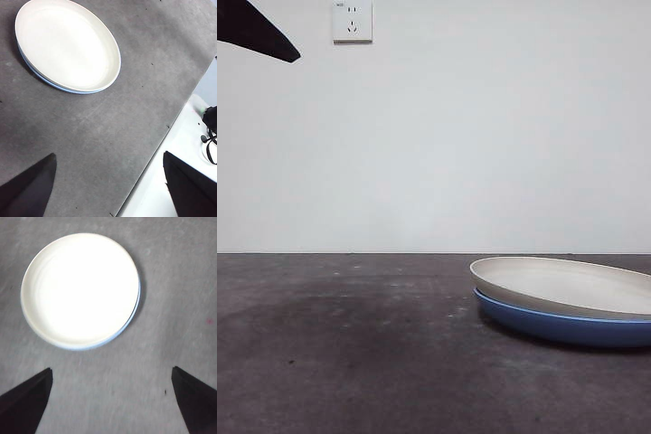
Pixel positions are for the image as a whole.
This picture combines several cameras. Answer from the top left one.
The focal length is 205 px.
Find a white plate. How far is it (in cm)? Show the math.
Position in the image: (67, 44)
Opposite edges: (18, 46), (118, 46)
Span in the image = 118 - 18 = 100 px
Physical span ≈ 20.0 cm
Distance from the camera = focal length * physical span / span in the image = 205 * 20.0 / 100 = 41.0 cm
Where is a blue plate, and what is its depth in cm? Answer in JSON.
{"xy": [37, 74], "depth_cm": 34.5}
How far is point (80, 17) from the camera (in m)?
0.442
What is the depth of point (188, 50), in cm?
60.4
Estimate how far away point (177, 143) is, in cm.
44.8
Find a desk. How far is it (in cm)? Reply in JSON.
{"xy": [98, 131], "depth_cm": 37.3}
